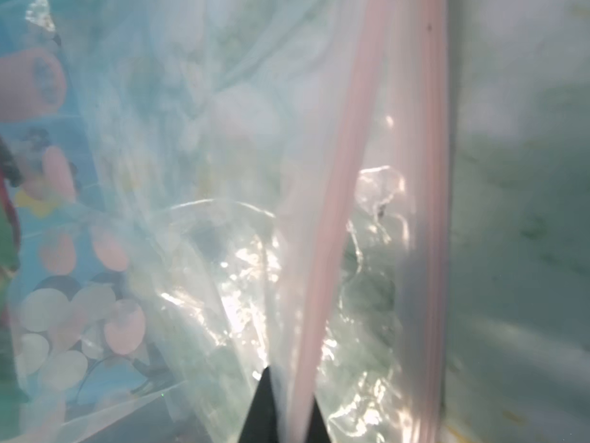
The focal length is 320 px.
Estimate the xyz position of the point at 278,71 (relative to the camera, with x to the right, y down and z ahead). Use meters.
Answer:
(-0.006, -0.047, 0.105)

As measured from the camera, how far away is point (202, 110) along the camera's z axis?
5.69 inches

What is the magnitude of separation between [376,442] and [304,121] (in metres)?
0.102

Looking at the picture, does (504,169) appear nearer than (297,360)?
Yes

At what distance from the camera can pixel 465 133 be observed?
70 millimetres

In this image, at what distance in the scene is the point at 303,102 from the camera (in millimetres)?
100

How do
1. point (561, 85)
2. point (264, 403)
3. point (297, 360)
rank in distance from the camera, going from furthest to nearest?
point (297, 360), point (264, 403), point (561, 85)

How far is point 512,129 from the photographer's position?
0.208 feet

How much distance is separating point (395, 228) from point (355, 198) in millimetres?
14

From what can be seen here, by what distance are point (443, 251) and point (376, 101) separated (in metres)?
0.038

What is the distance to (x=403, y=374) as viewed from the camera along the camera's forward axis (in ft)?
0.326

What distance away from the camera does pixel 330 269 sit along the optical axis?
0.364 ft

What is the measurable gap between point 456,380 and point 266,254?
74 millimetres

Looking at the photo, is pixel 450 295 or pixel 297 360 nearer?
pixel 450 295

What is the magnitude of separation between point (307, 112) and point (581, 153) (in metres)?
0.065

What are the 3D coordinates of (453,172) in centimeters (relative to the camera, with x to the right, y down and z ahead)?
(3.5, -1.0, 7.4)

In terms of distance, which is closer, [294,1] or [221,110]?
[294,1]

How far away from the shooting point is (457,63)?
6.6 centimetres

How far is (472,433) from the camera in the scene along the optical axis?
8.7 cm

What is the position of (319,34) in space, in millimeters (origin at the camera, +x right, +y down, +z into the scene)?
(7, -49, 89)

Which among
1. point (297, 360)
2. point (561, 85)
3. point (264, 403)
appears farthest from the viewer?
point (297, 360)

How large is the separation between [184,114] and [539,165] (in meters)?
0.146

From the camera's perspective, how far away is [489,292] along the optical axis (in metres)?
0.076
